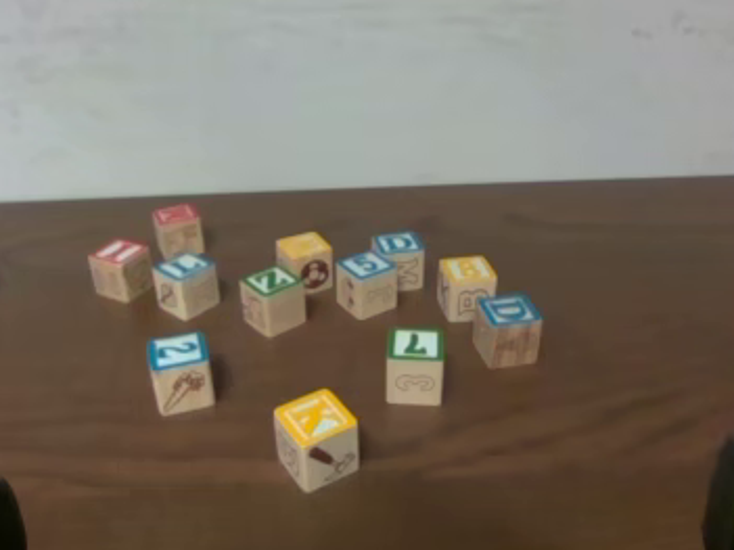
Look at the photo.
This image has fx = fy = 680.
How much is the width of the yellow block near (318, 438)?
I'd say 1.7 inches.
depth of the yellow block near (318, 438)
Estimated at 11.9 inches.
